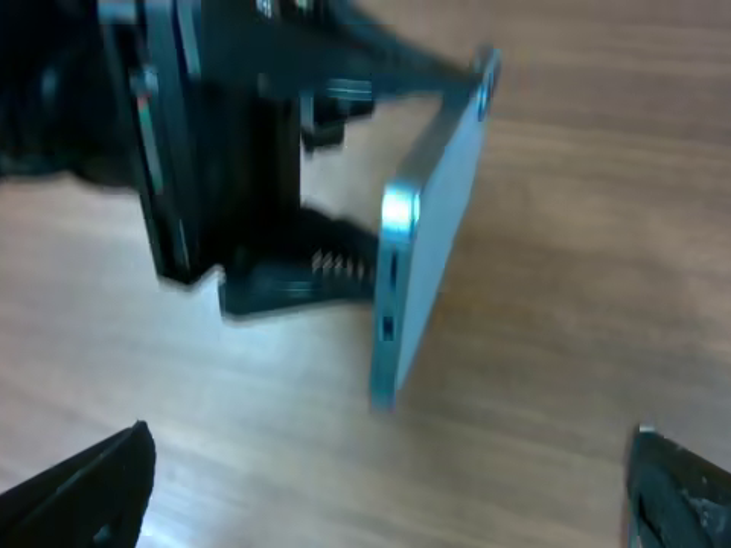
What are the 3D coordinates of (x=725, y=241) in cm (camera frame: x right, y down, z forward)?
(24.8, -2.3, 32.5)

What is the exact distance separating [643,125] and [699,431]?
0.717ft

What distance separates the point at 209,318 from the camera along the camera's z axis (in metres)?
0.406

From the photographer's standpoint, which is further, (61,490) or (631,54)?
(631,54)

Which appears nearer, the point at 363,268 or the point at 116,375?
the point at 363,268

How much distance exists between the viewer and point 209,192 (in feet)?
0.549

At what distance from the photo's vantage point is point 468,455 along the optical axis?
0.336m

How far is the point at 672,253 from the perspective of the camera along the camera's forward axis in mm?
331

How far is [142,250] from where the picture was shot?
1.432 feet

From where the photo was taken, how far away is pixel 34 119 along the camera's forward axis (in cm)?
17.8

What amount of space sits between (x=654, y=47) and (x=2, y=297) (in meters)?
0.593

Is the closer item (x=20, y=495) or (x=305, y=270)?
(x=20, y=495)

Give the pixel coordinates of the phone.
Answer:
(427, 229)

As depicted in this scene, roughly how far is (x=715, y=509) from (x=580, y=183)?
1.070 ft

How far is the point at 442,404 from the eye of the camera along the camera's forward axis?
347 mm

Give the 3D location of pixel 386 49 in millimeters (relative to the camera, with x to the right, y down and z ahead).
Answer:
(7, -70, 153)

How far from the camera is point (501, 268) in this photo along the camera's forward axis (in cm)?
35.8

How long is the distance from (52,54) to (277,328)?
250 mm
